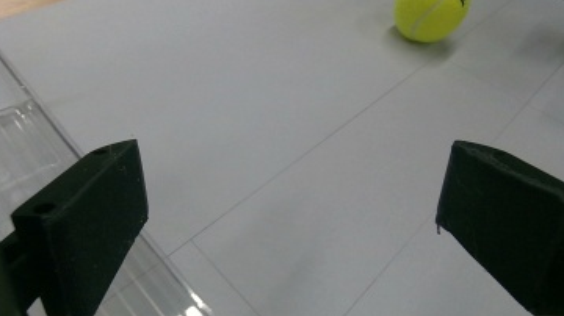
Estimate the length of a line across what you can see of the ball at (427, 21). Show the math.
Physical size ≈ 6.0 cm
Edge pixels: (394, 21), (461, 21)
Apparent size = 461 - 394 = 67 px
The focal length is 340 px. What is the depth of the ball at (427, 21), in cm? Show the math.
Distance = focal length · physical size / apparent size = 340 · 6.0 / 67 = 30.4 cm
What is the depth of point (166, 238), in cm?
19.3
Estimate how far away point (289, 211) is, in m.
0.213
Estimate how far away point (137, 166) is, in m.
0.090
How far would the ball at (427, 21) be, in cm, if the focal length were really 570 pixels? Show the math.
Distance = focal length · physical size / apparent size = 570 · 6.0 / 67 = 51.0 cm
